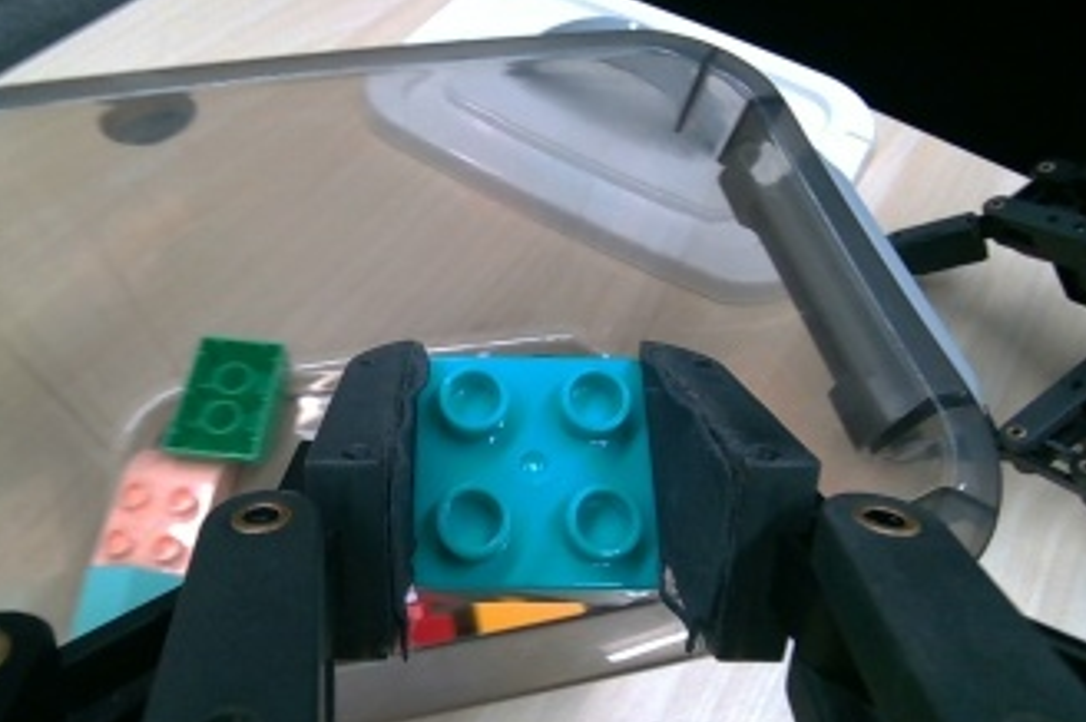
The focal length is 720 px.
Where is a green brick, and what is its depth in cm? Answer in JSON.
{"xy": [226, 418], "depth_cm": 25.5}
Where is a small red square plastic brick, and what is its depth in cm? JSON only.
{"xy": [170, 488], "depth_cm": 23.9}
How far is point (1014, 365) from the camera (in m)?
0.31
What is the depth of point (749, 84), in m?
0.20
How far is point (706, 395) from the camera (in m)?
0.09
